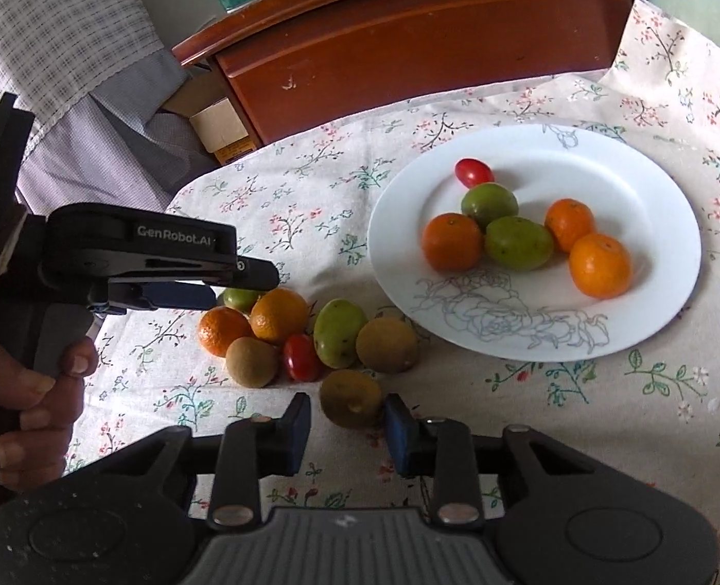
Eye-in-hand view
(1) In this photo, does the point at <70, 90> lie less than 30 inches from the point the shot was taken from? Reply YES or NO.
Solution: YES
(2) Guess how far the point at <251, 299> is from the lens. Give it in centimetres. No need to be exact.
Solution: The point at <251, 299> has a depth from the camera of 23 centimetres.
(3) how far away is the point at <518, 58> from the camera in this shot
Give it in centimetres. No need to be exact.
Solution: Measured from the camera, the point at <518, 58> is 30 centimetres away.
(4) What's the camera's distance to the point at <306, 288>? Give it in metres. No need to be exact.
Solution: From the viewpoint of this photo, the point at <306, 288> is 0.24 metres away.
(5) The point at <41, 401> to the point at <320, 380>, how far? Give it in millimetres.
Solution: The Euclidean distance from the point at <41, 401> to the point at <320, 380> measures 140 millimetres.
